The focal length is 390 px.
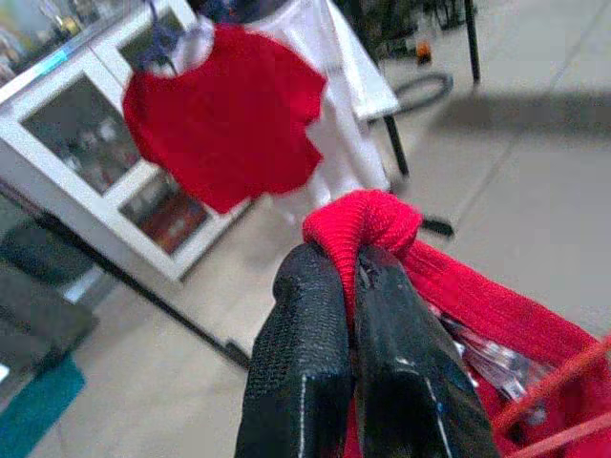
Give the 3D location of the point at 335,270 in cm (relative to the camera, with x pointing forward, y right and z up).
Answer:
(7.6, 0.5, -0.8)

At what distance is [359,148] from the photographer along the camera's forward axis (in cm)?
90.2

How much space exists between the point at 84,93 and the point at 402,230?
49.62 inches

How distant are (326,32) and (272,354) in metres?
0.815

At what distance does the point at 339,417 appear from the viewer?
0.059 meters

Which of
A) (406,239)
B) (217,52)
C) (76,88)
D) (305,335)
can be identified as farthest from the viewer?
(76,88)

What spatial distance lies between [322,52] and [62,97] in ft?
2.488

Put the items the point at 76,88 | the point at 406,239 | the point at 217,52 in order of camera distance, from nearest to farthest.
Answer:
the point at 406,239 → the point at 217,52 → the point at 76,88

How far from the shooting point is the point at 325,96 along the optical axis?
83.0 centimetres

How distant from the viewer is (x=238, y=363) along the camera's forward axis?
0.940 meters

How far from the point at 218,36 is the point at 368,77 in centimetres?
32.1

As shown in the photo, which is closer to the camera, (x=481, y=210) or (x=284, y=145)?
(x=284, y=145)

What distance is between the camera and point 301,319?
64mm

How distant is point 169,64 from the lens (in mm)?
728

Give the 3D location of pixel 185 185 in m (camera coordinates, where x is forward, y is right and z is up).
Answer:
(0.862, -0.273, 0.097)

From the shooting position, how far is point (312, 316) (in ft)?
0.212

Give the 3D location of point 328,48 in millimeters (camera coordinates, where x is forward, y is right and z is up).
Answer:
(781, 42, 367)

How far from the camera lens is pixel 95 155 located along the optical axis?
1.194m

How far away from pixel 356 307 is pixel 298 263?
1.5 cm

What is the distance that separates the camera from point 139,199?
1.288m

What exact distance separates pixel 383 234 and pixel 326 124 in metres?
0.809

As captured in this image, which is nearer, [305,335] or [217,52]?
[305,335]

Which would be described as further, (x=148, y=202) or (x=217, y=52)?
(x=148, y=202)
